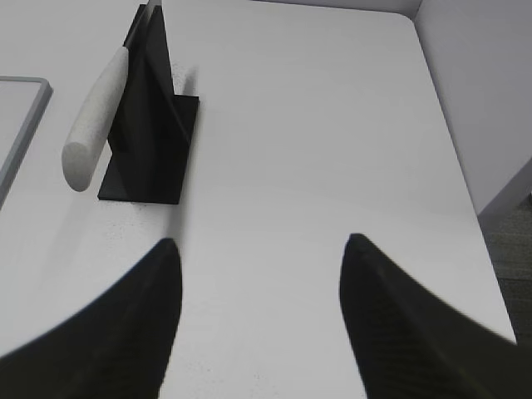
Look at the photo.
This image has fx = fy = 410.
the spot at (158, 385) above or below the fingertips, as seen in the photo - below
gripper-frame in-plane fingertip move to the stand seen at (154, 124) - 10.2 centimetres to the left; 4.0 centimetres down
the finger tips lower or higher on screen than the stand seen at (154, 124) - lower
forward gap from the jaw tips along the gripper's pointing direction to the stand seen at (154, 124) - 29.4 centimetres
